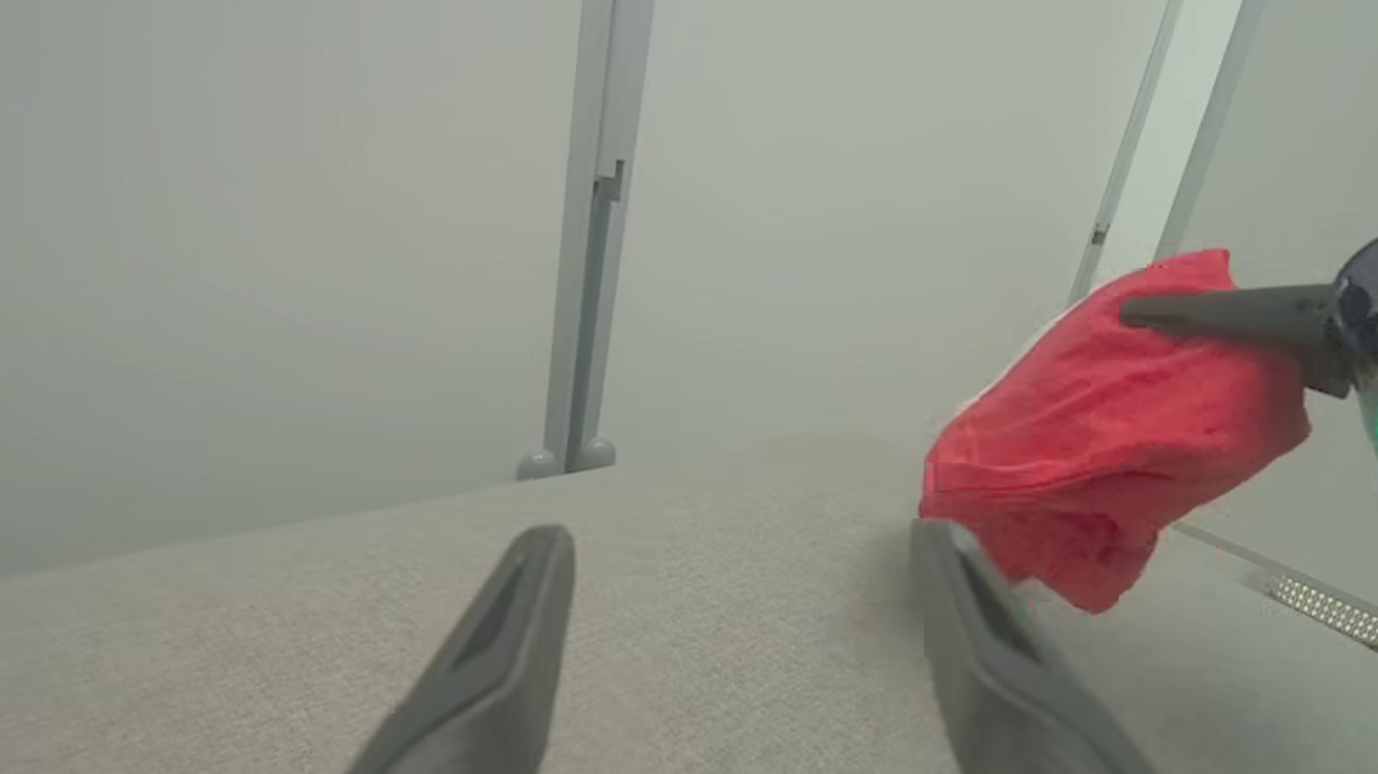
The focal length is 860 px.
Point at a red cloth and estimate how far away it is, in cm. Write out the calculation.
Location: (1131, 420)
Endpoints: (1037, 340), (1186, 512)
Apparent size = sqrt((1186 - 1037)^2 + (512 - 340)^2) = 228 px
Physical size ≈ 8.9 cm
Depth = focal length * physical size / apparent size = 860 * 8.9 / 228 = 33.6 cm
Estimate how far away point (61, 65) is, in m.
0.46
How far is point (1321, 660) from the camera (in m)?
0.41
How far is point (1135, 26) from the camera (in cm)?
117.9
